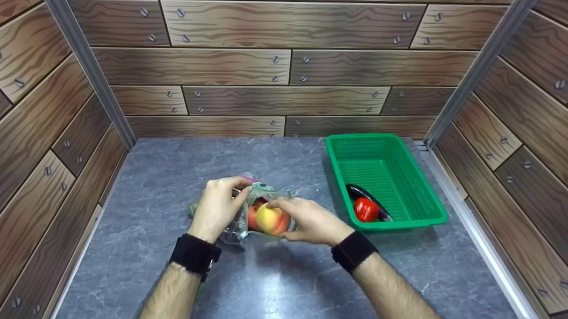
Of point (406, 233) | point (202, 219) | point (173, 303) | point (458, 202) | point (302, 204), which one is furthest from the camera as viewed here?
point (458, 202)

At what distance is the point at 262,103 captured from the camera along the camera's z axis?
0.889 meters

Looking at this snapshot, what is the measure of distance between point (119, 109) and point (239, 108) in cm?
41.2

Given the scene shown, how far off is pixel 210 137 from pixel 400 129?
0.757 meters

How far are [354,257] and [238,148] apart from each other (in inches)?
23.83

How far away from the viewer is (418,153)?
0.998 m

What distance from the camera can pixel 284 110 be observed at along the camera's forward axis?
0.920m

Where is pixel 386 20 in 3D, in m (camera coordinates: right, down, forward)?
(0.282, -0.387, 0.714)

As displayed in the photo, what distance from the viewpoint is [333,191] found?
2.813 ft

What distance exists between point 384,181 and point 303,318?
51.8 centimetres

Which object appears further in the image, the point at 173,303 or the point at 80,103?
the point at 80,103

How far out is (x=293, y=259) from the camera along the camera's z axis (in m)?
0.702

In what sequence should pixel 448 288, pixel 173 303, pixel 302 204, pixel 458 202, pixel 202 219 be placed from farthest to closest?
pixel 458 202
pixel 448 288
pixel 302 204
pixel 202 219
pixel 173 303

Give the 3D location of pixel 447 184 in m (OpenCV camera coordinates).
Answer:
(0.585, 0.091, 0.946)

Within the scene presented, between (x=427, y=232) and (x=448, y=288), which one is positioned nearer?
(x=448, y=288)

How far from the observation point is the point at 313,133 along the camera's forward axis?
1.011 metres

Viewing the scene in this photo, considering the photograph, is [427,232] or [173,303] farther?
[427,232]

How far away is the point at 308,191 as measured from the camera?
846 mm

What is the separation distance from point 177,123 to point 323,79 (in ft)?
1.816

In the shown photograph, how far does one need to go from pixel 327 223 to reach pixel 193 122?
2.129 feet

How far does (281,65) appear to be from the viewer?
2.585 ft

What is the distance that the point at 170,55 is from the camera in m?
0.735

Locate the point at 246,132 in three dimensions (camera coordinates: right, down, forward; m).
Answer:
(-0.150, -0.106, 0.996)
